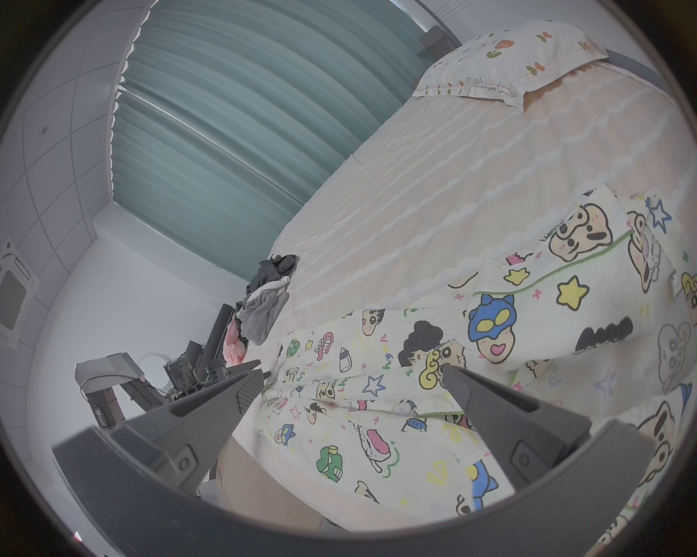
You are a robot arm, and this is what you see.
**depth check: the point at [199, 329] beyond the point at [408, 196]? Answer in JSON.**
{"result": true}

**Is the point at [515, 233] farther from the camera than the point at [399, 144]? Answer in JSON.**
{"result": false}

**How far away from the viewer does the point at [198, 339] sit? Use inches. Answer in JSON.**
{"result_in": 77.6}

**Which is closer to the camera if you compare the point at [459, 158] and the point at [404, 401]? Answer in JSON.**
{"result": "point at [404, 401]"}

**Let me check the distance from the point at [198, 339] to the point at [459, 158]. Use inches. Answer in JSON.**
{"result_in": 114.1}

